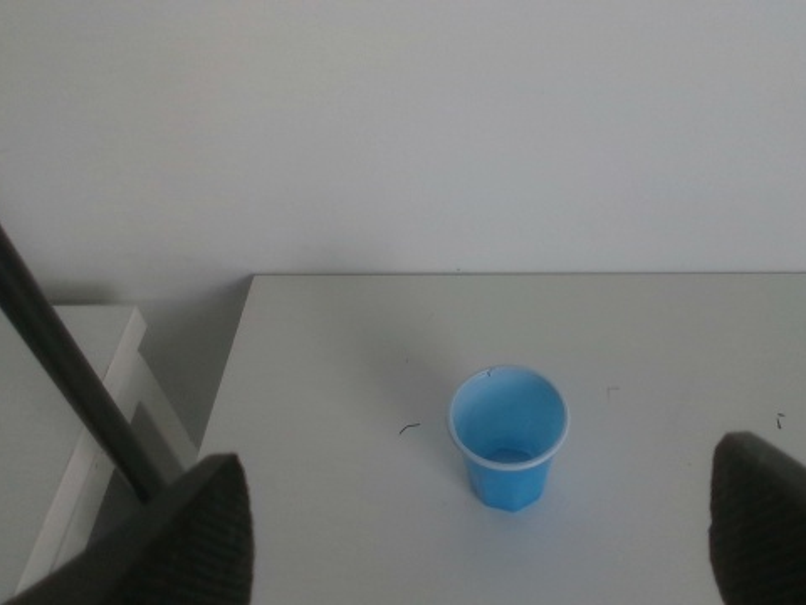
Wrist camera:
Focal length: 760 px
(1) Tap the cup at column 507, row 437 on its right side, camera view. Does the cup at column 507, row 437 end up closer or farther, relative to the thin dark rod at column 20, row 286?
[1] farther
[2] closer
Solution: [2]
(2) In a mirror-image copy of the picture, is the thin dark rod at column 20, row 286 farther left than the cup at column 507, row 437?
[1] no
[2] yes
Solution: [1]
